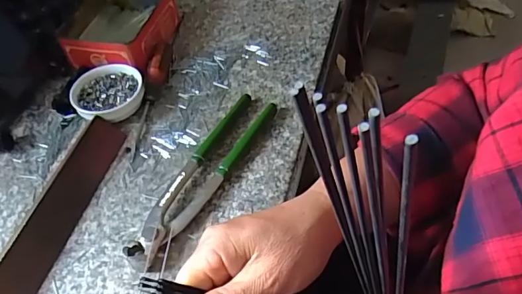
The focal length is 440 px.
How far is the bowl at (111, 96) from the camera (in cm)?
45.7
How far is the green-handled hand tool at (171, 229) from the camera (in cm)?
39.2
